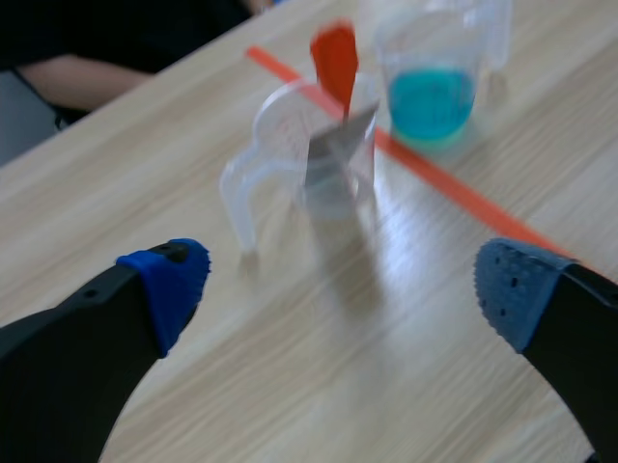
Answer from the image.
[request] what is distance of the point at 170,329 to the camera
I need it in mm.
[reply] about 100 mm
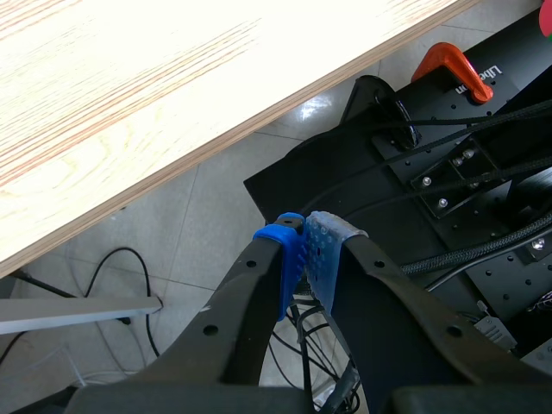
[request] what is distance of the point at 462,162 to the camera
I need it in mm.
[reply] about 378 mm
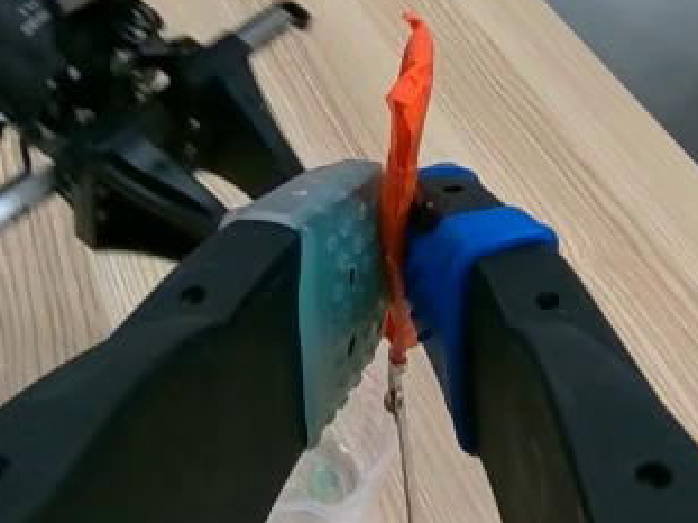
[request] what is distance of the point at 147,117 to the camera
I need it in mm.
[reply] about 304 mm
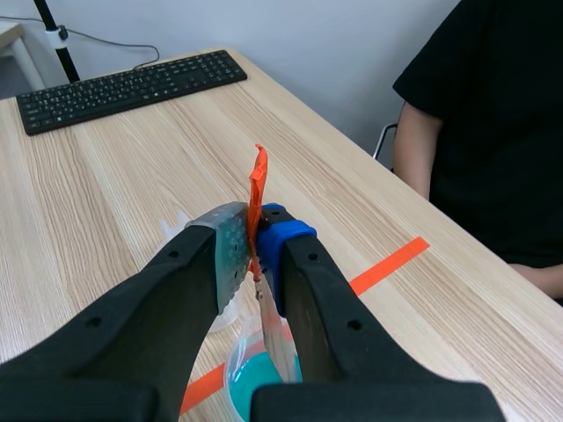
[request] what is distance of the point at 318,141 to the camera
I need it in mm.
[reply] about 610 mm
